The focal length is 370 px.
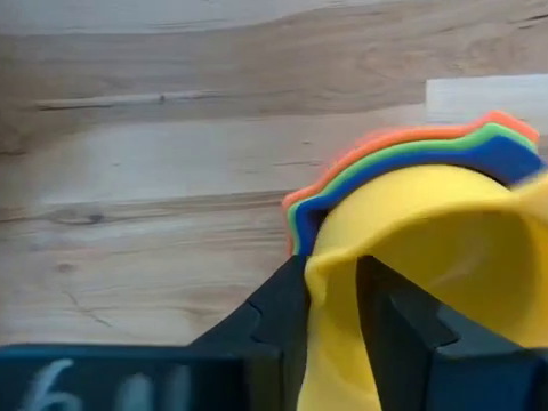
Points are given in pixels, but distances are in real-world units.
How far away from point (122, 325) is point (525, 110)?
21.1 cm

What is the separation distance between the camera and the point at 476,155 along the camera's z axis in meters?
0.10

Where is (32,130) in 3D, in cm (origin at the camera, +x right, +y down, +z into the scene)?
(-10.1, -3.1, 16.3)

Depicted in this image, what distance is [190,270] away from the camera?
0.576 ft

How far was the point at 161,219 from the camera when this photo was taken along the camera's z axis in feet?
0.56

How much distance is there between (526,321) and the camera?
4.30 inches

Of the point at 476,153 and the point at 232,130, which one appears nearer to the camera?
the point at 476,153

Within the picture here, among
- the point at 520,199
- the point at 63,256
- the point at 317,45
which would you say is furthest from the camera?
the point at 63,256

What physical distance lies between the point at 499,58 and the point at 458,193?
0.10 meters

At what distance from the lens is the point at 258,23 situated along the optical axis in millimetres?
149

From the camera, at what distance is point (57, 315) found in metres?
0.18

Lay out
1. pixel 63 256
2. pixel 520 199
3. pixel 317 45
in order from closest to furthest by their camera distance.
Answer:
pixel 520 199 < pixel 317 45 < pixel 63 256

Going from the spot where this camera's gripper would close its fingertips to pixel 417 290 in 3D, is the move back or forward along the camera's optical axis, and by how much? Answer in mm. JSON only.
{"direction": "back", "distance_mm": 30}

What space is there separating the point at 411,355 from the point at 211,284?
4.93 inches

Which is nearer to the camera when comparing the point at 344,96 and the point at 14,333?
the point at 344,96

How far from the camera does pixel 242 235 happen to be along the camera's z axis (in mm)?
171

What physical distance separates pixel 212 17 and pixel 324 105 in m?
0.06

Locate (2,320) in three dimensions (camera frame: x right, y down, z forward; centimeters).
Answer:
(-12.9, 5.5, 18.5)

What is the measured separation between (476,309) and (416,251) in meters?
0.03

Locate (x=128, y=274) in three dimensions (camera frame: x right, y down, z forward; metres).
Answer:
(-0.067, 0.032, 0.177)

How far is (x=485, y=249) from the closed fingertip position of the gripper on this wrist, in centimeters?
5.2

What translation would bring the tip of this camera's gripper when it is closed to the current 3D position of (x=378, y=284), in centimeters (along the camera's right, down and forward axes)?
(0.5, -0.2, -2.5)

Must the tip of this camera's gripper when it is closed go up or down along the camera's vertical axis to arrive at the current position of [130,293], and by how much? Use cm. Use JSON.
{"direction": "down", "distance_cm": 2.2}

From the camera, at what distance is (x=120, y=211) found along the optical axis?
0.558ft

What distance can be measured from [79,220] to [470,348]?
0.545 feet

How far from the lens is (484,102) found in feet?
0.50

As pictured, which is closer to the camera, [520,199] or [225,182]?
[520,199]
